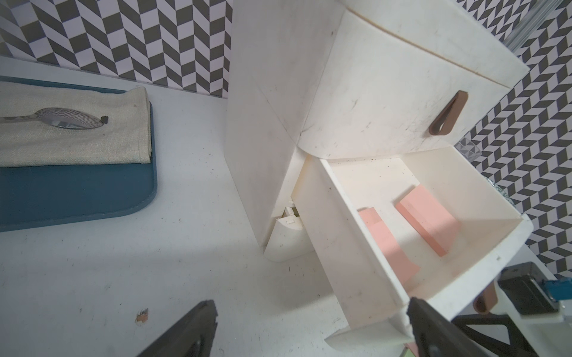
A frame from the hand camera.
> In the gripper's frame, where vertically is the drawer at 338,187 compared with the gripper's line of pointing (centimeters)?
up by 2.5 cm
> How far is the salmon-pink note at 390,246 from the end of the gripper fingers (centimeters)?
14.7 cm
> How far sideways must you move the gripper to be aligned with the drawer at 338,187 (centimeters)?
right by 2.6 cm
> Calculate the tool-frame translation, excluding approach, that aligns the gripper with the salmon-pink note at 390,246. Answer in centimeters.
right by 9.1 cm and down by 5.5 cm
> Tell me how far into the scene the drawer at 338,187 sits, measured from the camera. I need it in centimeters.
14.5 cm
